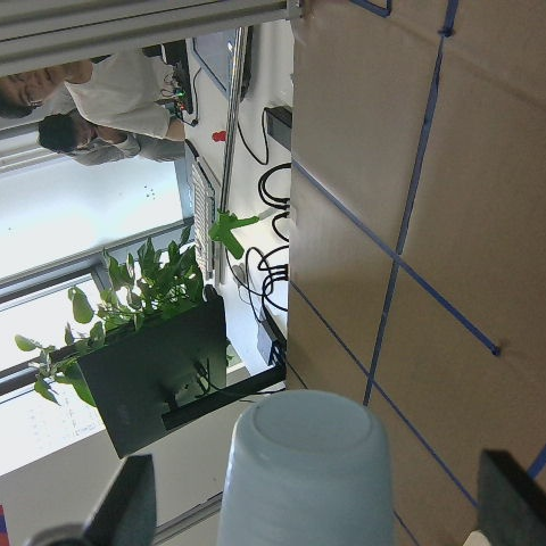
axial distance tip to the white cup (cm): 1.3
